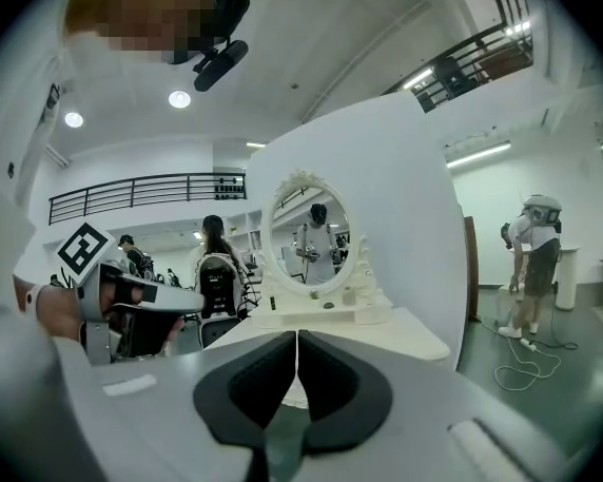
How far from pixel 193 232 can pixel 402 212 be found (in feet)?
17.019

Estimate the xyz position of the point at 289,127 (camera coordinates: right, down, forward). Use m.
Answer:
(-0.394, -4.006, 4.990)

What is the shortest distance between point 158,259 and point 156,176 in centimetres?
248.6

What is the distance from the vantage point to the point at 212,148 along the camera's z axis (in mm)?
4282

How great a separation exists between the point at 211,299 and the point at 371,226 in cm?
118.8

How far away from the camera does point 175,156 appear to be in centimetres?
359.8

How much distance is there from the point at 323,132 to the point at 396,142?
79.4cm

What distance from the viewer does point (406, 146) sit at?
0.785 meters

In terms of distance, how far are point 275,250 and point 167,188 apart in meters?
4.525

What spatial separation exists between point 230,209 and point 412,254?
169.96 inches

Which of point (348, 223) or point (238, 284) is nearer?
point (348, 223)

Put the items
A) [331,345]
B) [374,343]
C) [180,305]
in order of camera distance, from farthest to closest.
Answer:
[374,343]
[180,305]
[331,345]

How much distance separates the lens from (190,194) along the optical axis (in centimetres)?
378.1

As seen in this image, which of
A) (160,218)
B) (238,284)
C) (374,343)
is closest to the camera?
(374,343)

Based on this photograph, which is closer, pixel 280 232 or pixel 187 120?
pixel 280 232

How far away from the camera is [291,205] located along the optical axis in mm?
966

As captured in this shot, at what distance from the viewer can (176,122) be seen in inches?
126.90

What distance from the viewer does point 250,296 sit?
42.71 inches

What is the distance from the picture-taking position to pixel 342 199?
2.757 ft

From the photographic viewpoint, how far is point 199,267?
0.951m

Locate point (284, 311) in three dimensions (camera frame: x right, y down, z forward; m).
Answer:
(-0.090, 0.372, 0.790)

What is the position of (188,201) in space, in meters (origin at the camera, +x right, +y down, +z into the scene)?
(-3.038, -1.094, 3.714)

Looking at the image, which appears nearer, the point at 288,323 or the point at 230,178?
the point at 288,323
